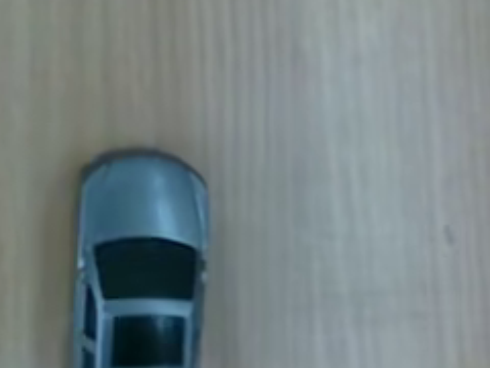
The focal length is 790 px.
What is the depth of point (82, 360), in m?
0.149
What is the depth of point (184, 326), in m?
0.152
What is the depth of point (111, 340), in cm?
14.7
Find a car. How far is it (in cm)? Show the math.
Position in the image: (143, 203)
Endpoints: (75, 314), (201, 322)
Span in the image = √((201 - 75)² + (322 - 314)²) = 126 px
True span ≈ 2.4 cm
Depth = focal length × true span / span in the image = 790 × 2.4 / 126 = 15.0 cm
